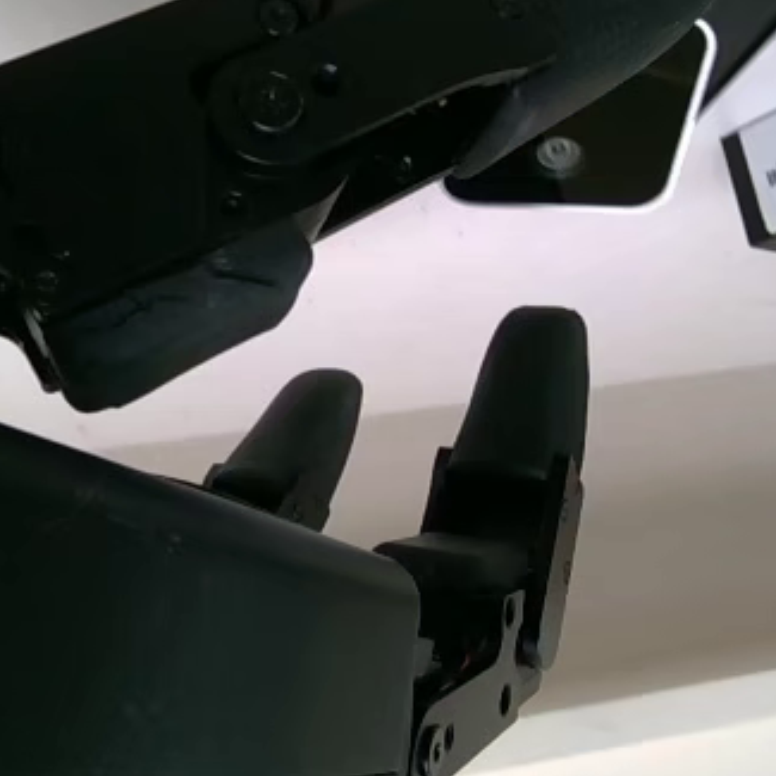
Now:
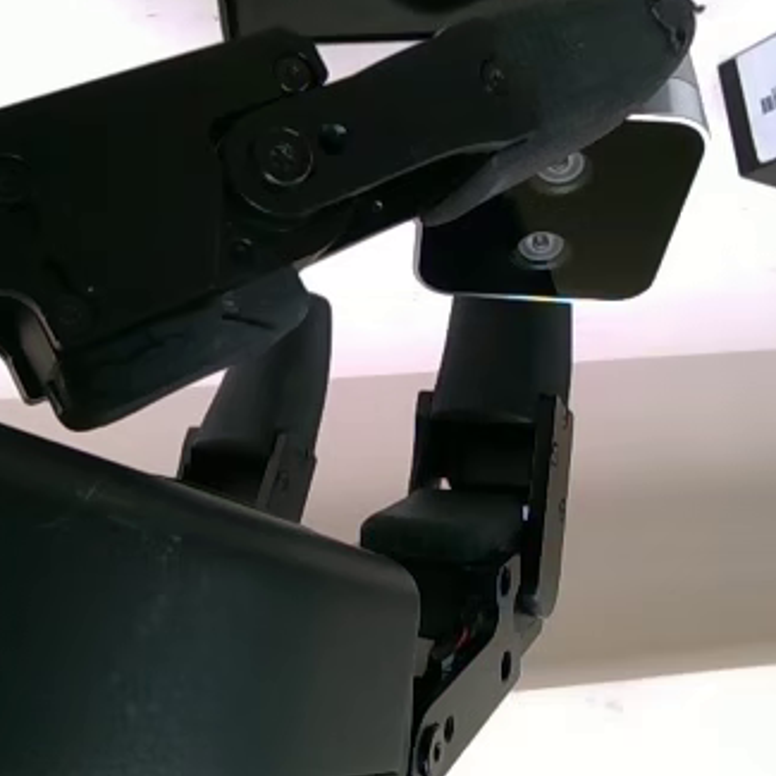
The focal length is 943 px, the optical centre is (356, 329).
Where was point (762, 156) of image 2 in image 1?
[771, 228]
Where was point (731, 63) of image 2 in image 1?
[735, 136]
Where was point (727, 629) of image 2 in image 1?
[706, 637]
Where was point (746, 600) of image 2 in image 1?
[722, 608]
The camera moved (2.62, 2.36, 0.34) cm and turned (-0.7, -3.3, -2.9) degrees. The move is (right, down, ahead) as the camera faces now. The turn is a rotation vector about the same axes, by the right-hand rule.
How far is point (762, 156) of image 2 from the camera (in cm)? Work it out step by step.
In image 1: (771, 228)
Lens distortion: small
Corrected for the turn = (771, 228) rotated by (0.7, 3.3, 2.9) degrees = (843, 237)
Shift in x = 843 − 762 = 81 px
Pixels from centre = 843 − 356 = 487 px
Depth = (focal length × move right − pixels from centre × move ahead) ÷ shift = (943 × 2.62 − 487 × 0.34) ÷ 81 = (2470.66 − 165.58) ÷ 81 = 2305.08 ÷ 81 = 28.5 cm
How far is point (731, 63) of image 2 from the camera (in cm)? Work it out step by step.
In image 1: (735, 136)
Lens distortion: small
Corrected for the turn = (735, 136) rotated by (0.7, 3.3, 2.9) degrees = (811, 140)
Shift in x = 811 − 731 = 80 px
Pixels from centre = 811 − 356 = 455 px
Depth = (focal length × move right − pixels from centre × move ahead) ÷ shift = (943 × 2.62 − 455 × 0.34) ÷ 80 = (2470.66 − 154.7) ÷ 80 = 2315.96 ÷ 80 = 28.9 cm
